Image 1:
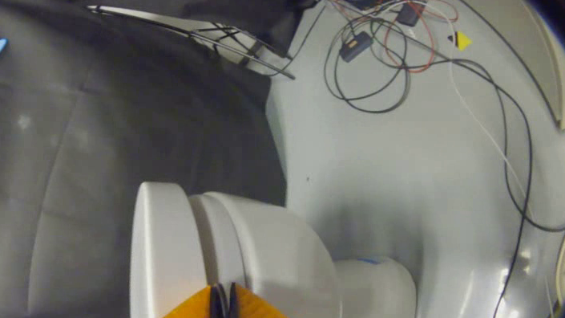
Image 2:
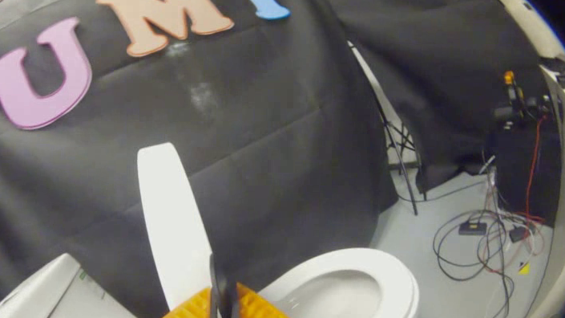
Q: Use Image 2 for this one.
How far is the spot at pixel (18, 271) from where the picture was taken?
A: 335mm
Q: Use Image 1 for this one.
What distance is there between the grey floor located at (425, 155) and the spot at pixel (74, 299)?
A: 846mm
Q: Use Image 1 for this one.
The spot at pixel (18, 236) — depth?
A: 345mm
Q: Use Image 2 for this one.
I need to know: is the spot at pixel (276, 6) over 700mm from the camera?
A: yes
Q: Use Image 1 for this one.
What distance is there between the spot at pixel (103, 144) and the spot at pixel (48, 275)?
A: 407mm
